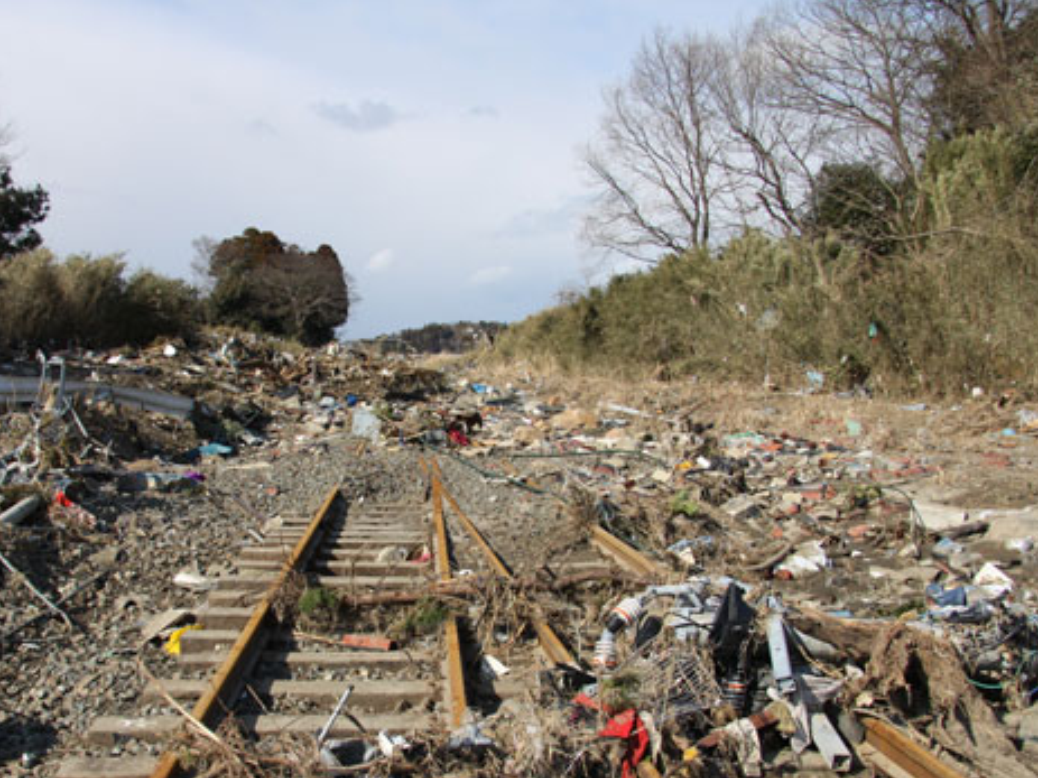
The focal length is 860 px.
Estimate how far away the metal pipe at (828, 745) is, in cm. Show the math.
Endpoints: (810, 713), (847, 771)
True span ≈ 31.8 cm
Span in pixels = √((847 - 810)² + (771 - 713)²) = 69 px
Distance = focal length · true span / span in pixels = 860 · 31.8 / 69 = 396.3 cm
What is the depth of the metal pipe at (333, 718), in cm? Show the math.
Endpoints: (353, 685), (317, 743)
True span ≈ 33.2 cm
Span in pixels = √((353 - 317)² + (743 - 685)²) = 68 px
Distance = focal length · true span / span in pixels = 860 · 33.2 / 68 = 419.9 cm
